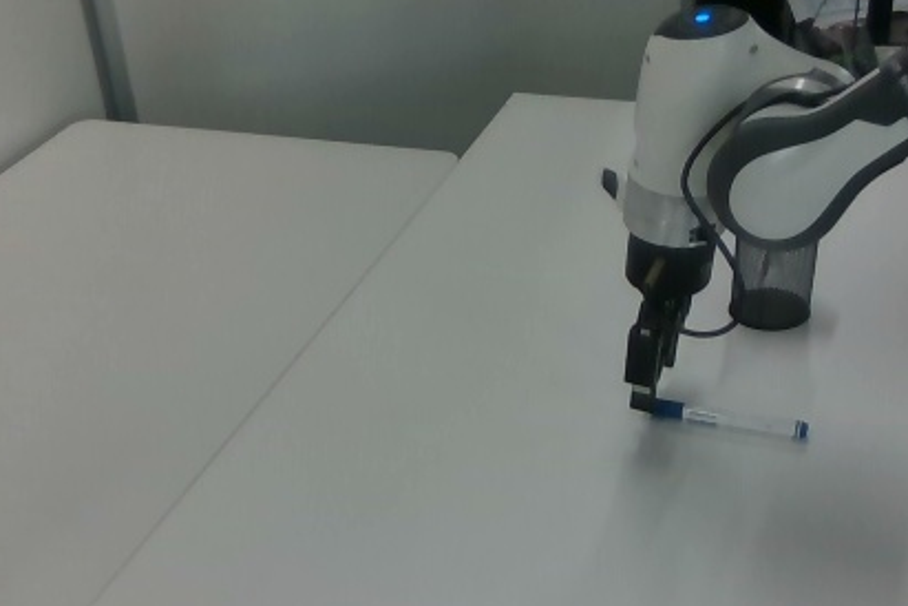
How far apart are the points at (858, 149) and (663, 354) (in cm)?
29.5
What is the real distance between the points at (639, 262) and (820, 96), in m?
0.210
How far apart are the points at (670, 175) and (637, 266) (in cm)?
9.7
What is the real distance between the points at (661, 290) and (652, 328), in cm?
3.2
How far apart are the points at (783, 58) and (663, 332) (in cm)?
25.5
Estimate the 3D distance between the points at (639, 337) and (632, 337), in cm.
0.6
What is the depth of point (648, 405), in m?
1.207
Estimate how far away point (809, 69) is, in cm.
101.3
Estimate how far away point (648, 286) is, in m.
1.142
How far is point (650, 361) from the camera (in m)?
1.150
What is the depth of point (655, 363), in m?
1.150
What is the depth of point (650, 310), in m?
1.155
